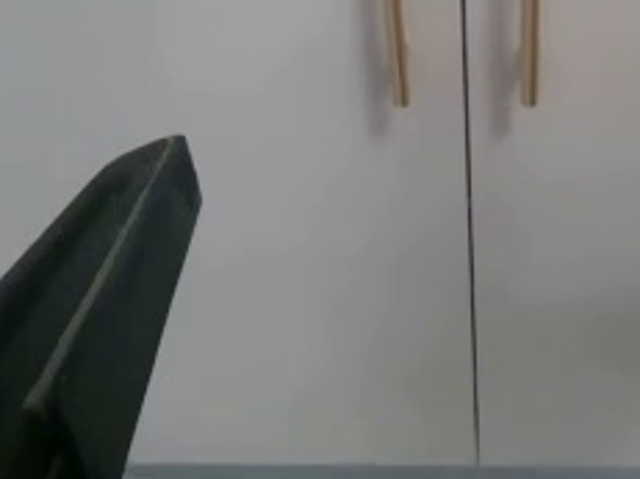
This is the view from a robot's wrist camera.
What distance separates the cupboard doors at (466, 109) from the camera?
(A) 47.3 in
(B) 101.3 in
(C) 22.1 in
C
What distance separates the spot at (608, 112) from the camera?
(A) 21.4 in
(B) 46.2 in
A
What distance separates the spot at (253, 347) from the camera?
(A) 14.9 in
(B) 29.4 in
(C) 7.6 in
B
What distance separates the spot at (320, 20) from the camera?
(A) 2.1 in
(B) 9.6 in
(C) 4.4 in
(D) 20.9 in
D
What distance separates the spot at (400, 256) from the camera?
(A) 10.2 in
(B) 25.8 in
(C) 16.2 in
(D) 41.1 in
B
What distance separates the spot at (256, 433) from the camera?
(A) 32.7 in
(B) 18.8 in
A
